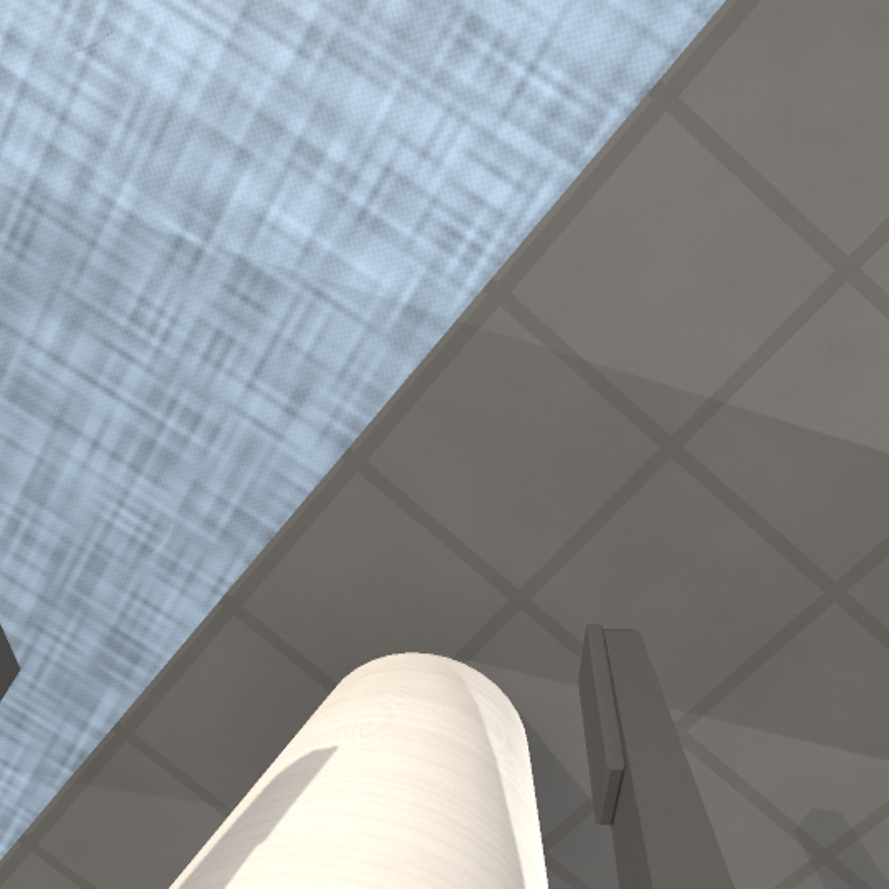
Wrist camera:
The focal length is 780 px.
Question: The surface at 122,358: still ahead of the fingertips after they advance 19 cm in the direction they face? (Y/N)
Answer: N.

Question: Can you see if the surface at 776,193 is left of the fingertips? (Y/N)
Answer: N.

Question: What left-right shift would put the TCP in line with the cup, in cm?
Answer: Right by 0.9 cm.

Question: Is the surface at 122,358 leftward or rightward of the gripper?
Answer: Left.

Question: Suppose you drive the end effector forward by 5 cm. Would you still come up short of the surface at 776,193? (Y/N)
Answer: Y.

